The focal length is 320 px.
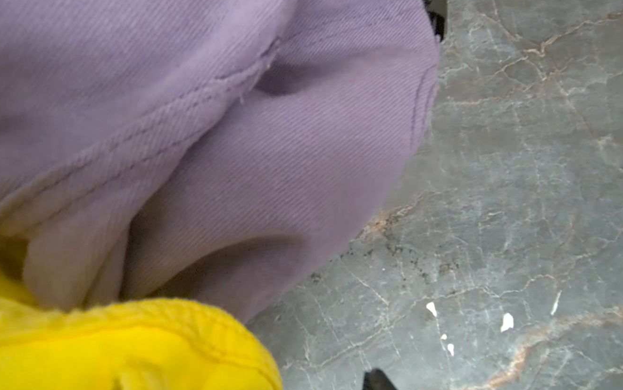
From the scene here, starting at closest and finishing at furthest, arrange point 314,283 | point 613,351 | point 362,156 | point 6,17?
point 6,17
point 362,156
point 314,283
point 613,351

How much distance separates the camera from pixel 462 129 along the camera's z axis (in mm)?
206

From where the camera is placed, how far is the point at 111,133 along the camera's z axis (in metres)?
0.088

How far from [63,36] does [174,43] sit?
0.029 m

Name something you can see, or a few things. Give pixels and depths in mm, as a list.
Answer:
- crumpled mauve cloth garment (95, 65): 87 mm

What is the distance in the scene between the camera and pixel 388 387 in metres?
0.084

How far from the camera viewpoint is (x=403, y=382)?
0.185 m

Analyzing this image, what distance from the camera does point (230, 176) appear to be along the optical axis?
0.344 ft

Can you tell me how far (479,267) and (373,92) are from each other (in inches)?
5.20

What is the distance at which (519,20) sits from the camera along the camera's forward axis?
0.219 metres

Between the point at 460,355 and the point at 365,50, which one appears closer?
the point at 365,50

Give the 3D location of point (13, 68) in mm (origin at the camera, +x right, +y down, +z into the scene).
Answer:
(-80, -32, 80)

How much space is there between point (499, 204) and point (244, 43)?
179 millimetres

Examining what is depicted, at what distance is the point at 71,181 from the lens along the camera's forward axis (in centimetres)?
8.6

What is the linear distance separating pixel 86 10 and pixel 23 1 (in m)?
0.014

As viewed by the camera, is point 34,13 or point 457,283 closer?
point 34,13

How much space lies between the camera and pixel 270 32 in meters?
0.104

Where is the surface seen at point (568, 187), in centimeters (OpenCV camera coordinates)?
(16.0, -0.4, 21.2)
